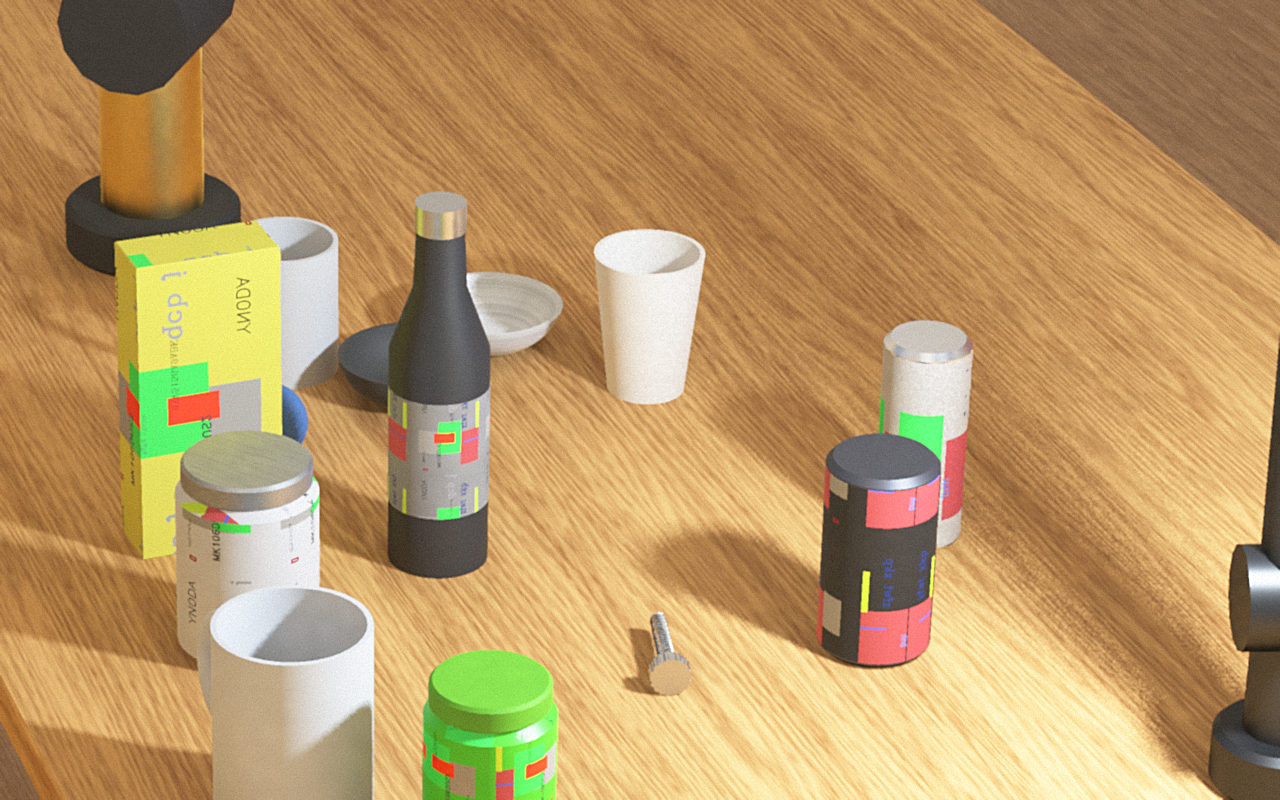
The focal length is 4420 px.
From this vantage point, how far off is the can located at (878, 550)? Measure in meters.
2.50 meters
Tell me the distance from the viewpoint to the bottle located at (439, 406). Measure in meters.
2.57 meters
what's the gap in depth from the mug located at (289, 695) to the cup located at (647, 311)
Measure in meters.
0.49 meters
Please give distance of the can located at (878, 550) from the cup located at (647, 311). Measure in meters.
0.35 meters
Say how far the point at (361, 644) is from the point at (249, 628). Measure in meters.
0.08 meters
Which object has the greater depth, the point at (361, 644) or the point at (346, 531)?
The point at (346, 531)
